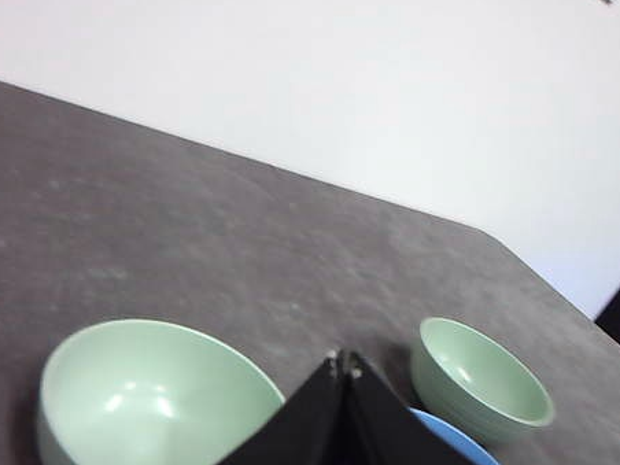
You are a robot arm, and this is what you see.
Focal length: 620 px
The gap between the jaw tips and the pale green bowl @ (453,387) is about 397 millimeters.
